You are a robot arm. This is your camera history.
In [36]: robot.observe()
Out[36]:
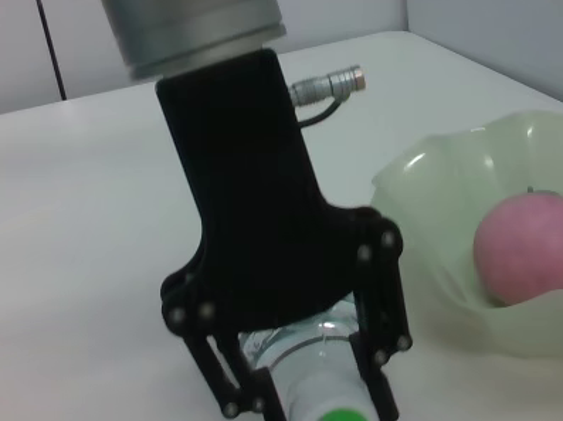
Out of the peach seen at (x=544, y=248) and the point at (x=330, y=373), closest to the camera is the point at (x=330, y=373).
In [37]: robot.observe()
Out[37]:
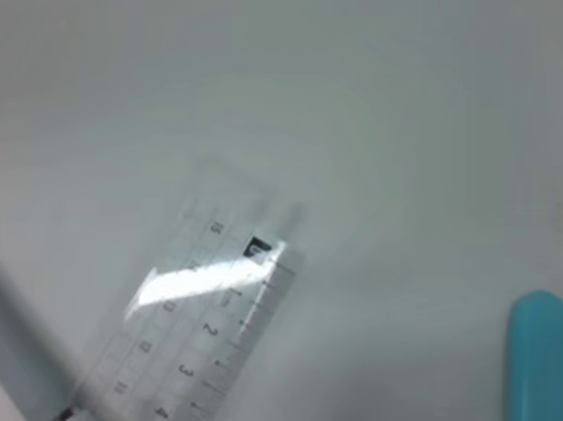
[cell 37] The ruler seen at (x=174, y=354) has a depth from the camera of 19.9 cm.
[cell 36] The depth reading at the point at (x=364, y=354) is 33.4 cm.
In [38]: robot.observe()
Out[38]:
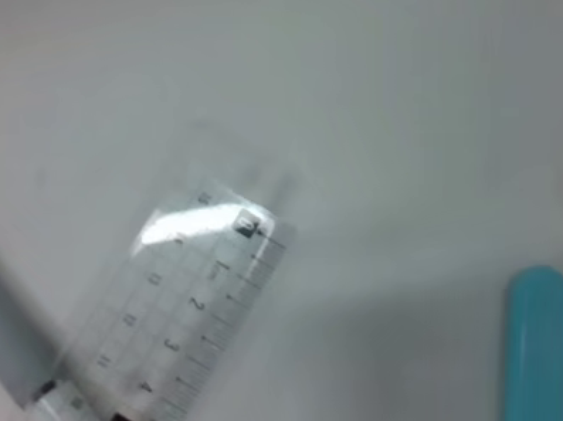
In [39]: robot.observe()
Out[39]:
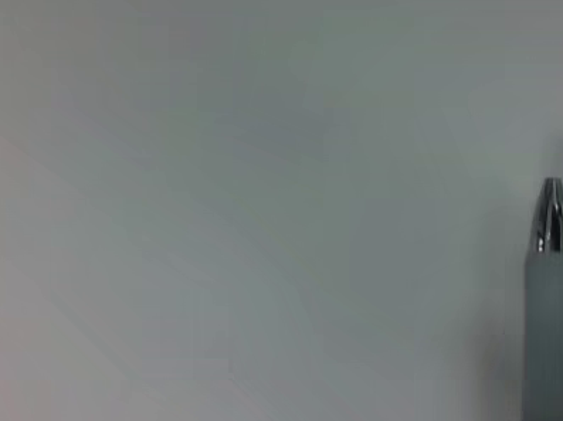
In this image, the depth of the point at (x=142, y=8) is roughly 20.9 cm.
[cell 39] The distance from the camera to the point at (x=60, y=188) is 20.6 cm.
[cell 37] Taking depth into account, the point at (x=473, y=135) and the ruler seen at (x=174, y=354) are 9.1 cm apart.
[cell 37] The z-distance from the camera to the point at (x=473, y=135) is 21.6 cm.
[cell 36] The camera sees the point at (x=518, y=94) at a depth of 70.7 cm.
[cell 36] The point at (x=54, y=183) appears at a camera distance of 65.3 cm.
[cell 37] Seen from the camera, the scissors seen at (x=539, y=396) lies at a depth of 19.7 cm.
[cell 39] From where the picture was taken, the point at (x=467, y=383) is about 19.8 cm away.
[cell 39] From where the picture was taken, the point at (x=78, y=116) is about 20.8 cm away.
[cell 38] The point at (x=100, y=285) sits 19.8 cm from the camera.
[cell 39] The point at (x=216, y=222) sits 20.4 cm from the camera.
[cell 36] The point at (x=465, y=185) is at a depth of 51.0 cm.
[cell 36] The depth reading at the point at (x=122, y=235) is 56.8 cm.
